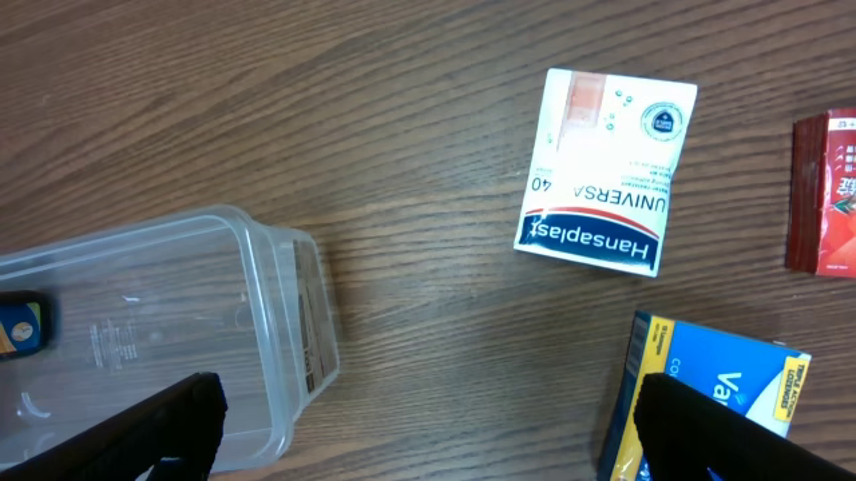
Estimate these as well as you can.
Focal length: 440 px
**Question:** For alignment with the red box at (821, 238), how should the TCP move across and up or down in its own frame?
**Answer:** 0.209 m right, 0.023 m down

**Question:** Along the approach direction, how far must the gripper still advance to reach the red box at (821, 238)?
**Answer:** 0.136 m

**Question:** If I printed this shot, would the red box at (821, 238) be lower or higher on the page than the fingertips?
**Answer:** higher

